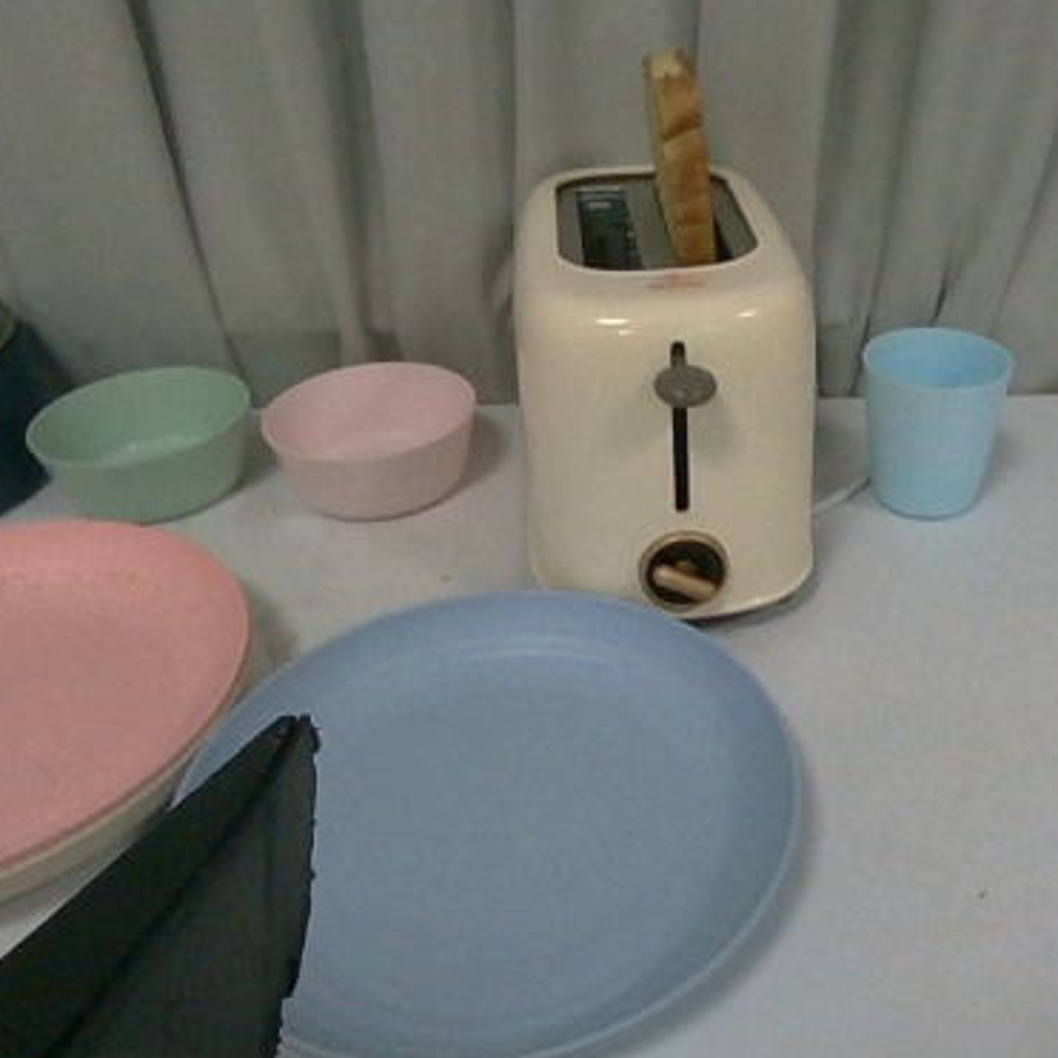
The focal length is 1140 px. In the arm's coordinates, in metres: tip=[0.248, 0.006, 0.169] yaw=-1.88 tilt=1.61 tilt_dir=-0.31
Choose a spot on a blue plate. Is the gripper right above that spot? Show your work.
Blue plate: pixel (557, 836)
Spot straight below the gripper: below the image
Offset right in the image ~ -0.048 m
Offset up in the image ~ 0.228 m
Image right, in the arm's axes = (cos(yaw), sin(yaw)) = (cos(-1.88), sin(-1.88)) = (-0.304, -0.953)
Image up, in the arm's axes = (-sin(yaw), cos(yaw)) = (0.953, -0.304)
Move = offset right * image right + offset up * image up = -0.048 * (-0.304, -0.953) + 0.228 * (0.953, -0.304) = (0.232, -0.024) m
Goal = tip + move = (0.248, 0.006) + (0.232, -0.024) = (0.480, -0.018) m
Length of the move = sqrt(0.232**2 + (-0.024)**2) = 0.233 m
Lined up (within 0.02 m)? 0.233 >= 0.02, so no
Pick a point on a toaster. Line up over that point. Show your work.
Toaster: pixel (663, 375)
Spot straight below the gripper: below the image
Offset right in the image ~ -0.006 m
Offset up in the image ~ 0.336 m
Image right, in the arm's axes = (cos(yaw), sin(yaw)) = (cos(-1.88), sin(-1.88)) = (-0.304, -0.953)
Image up, in the arm's axes = (-sin(yaw), cos(yaw)) = (0.953, -0.304)
Move = offset right * image right + offset up * image up = -0.006 * (-0.304, -0.953) + 0.336 * (0.953, -0.304) = (0.322, -0.096) m
Goal = tip + move = (0.248, 0.006) + (0.322, -0.096) = (0.570, -0.090) m
Length of the move = sqrt(0.322**2 + (-0.096)**2) = 0.336 m
Lined up already (within 0.02 m)? 0.336 >= 0.02, so no
